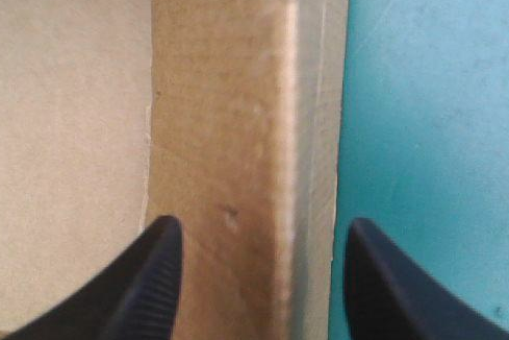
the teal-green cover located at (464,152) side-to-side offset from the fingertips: Right: 7.8 cm
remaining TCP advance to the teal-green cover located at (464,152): 7.8 cm
